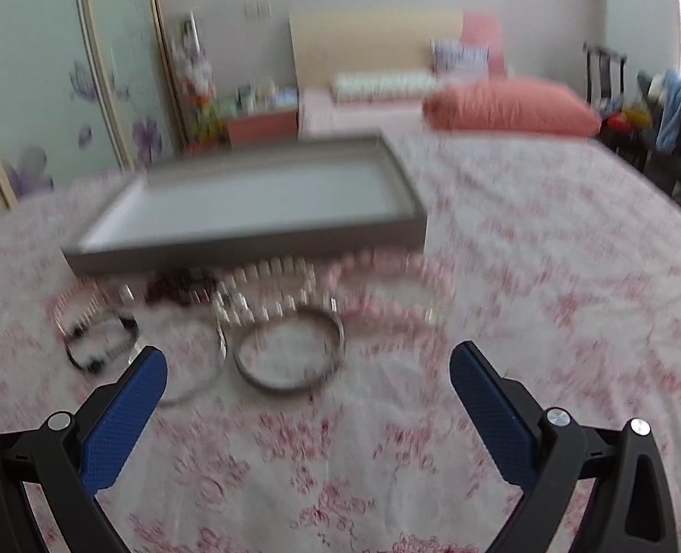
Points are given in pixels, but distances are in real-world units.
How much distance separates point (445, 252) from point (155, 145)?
2020 mm

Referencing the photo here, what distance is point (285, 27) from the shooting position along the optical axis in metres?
1.757

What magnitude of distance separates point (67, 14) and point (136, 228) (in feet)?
4.885

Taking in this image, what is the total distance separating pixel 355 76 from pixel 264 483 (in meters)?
2.258

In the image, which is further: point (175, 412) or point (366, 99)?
point (366, 99)

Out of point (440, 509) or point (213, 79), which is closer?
point (440, 509)

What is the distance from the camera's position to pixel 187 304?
22.4 cm

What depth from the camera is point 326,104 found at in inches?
69.39

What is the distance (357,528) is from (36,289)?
35.2cm

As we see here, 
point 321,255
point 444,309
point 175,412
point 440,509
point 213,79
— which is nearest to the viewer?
point 440,509

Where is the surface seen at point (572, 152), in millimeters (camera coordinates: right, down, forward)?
(370, -181, 418)

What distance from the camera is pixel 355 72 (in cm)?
192.7

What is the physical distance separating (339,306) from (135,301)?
0.159m

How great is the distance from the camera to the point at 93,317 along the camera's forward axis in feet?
0.709

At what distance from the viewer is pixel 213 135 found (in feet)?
6.463

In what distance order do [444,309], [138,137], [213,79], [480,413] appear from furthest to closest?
[213,79]
[138,137]
[444,309]
[480,413]

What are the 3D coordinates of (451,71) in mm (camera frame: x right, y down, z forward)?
(752, -1294, 1833)

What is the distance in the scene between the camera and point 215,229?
29.7cm

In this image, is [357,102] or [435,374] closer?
[435,374]

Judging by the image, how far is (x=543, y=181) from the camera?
342mm

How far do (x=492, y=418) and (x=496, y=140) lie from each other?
1.567ft

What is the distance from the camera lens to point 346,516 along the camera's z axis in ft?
0.396

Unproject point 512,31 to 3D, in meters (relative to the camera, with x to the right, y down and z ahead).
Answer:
(1.336, -1.752, 1.796)
